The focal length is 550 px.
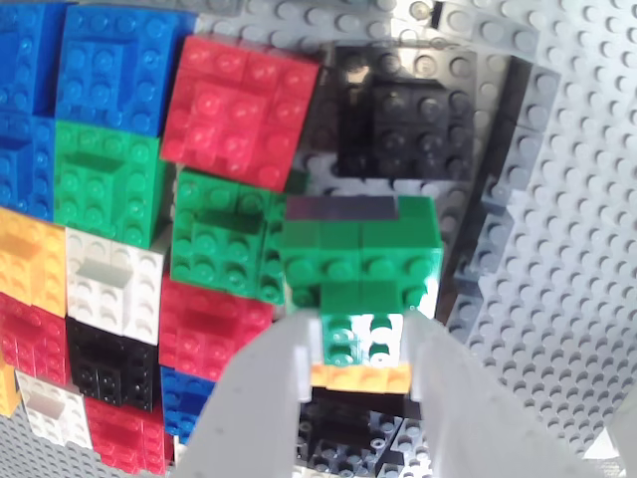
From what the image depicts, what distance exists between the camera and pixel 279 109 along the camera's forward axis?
11.3cm

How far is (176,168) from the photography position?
137 millimetres

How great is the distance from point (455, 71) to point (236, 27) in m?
0.055

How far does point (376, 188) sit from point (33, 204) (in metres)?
0.095

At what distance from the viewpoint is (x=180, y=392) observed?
0.148m

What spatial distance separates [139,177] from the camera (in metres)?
0.121

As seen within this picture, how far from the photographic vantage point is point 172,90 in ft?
0.401

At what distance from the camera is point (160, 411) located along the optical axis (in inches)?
6.21

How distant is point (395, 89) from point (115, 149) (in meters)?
0.067

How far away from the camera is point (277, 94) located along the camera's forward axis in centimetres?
11.3

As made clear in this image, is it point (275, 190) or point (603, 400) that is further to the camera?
point (603, 400)

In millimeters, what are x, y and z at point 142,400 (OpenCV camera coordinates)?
(-60, 58, 150)

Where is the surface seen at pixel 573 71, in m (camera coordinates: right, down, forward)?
(0.063, -0.038, 0.126)

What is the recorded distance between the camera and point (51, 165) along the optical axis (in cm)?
12.4

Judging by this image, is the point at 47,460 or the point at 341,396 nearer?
the point at 341,396

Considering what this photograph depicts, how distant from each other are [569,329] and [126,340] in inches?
5.44

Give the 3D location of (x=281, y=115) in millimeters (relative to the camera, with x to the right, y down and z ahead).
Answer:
(-12, -21, 113)

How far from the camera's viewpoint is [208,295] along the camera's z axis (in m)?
0.134

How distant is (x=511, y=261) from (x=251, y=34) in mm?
94

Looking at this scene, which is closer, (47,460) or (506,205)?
(506,205)

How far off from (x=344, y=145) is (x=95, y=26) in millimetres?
67
